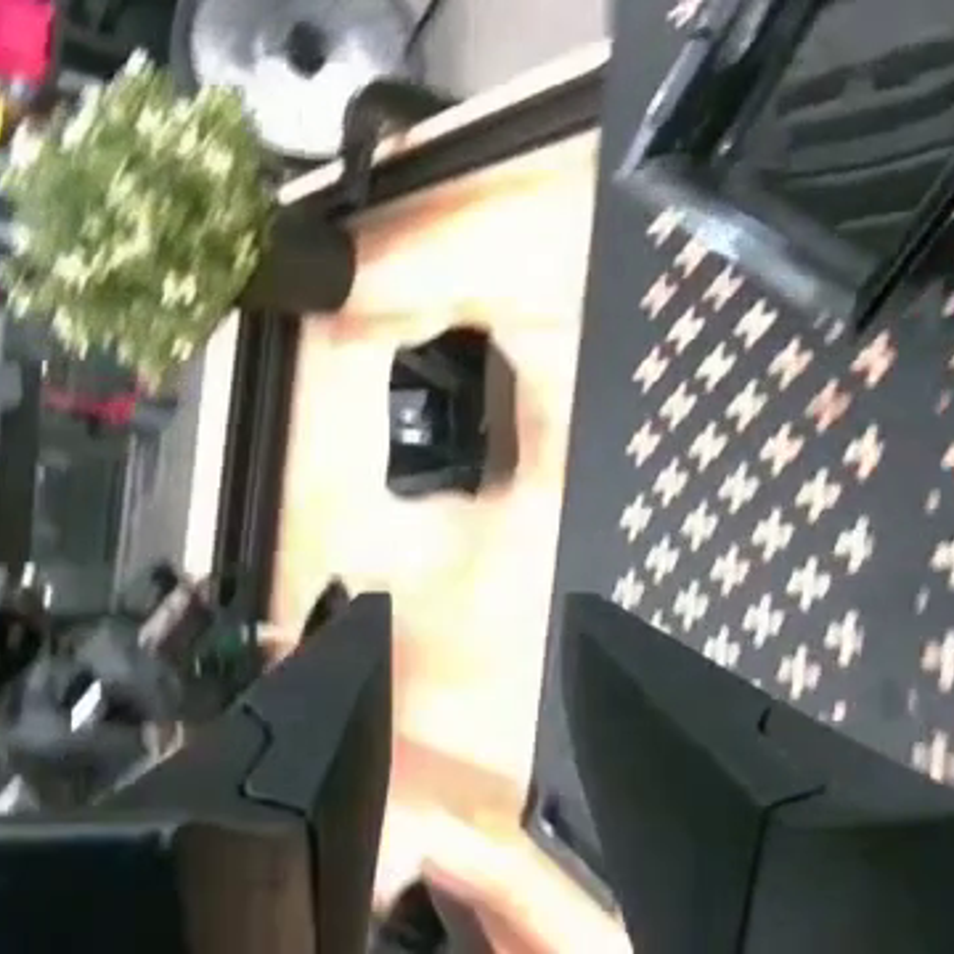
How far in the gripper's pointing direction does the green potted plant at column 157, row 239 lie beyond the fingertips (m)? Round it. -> 0.40
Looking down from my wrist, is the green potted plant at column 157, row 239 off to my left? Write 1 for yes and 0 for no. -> 1
